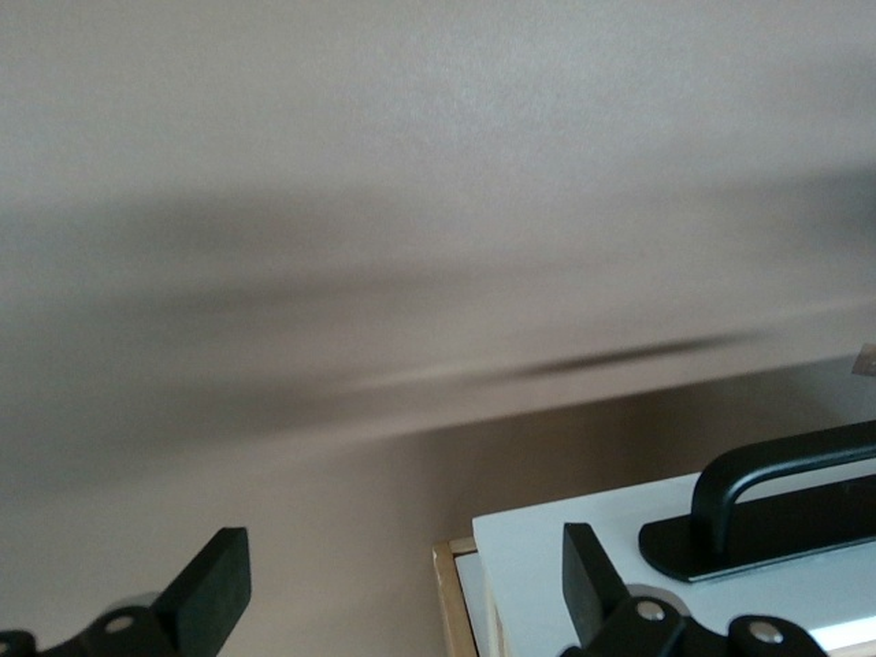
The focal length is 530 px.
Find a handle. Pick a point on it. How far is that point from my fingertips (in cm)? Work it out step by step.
Where the fingertips would meet: pixel (409, 534), depth ≈ 16.4 cm
Handle: pixel (741, 468), depth ≈ 18.8 cm
Ahead = object depth - fingertip depth = 18.8 - 16.4 = 2.4 cm
Right of the fingertips ≈ 11.7 cm
Down from the fingertips ≈ -1.4 cm
Total distance = √(ahead² + right² + down²) = √(2.4² + 11.7² + (-1.4)²) = 12.0 cm
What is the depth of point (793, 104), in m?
0.30
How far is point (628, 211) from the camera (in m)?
0.30
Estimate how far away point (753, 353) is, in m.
0.35
